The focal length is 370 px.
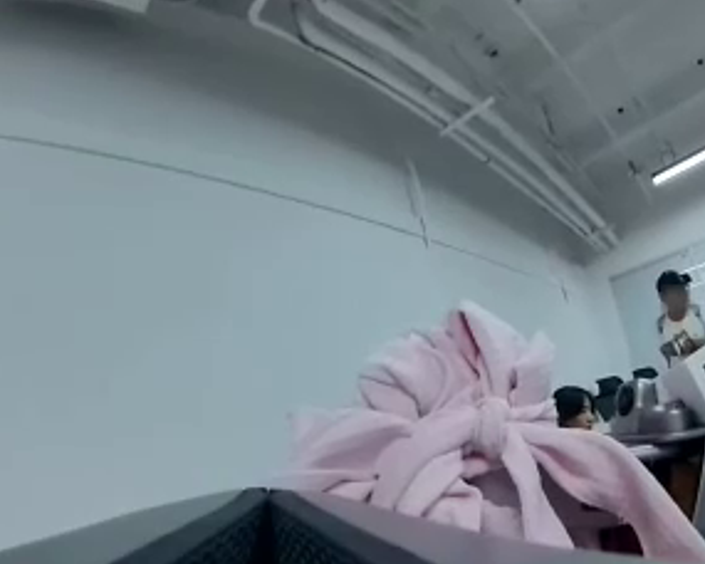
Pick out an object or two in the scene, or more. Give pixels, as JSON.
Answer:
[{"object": "cloth", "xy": [471, 431]}]

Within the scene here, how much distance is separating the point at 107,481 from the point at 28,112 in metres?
1.354

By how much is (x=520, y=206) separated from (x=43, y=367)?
4.406 m

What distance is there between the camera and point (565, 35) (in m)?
2.935

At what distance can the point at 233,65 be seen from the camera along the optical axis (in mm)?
1876

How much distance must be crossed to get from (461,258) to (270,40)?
194.5cm

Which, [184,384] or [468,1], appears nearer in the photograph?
[184,384]

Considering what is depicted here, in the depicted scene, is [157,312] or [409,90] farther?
[409,90]

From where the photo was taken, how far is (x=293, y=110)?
2.047 m

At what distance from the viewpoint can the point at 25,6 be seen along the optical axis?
1137 mm

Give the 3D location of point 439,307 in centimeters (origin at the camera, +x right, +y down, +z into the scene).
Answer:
(51.9, 15.2, 225.1)

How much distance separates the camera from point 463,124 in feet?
7.836

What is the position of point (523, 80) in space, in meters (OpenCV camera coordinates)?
(1.711, -1.948, 3.406)

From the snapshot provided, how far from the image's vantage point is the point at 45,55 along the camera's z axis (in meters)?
1.133

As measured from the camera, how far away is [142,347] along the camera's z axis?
3.431 feet

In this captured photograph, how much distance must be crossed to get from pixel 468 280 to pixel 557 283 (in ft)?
6.787

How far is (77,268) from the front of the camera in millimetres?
983

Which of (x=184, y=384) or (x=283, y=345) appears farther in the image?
(x=283, y=345)
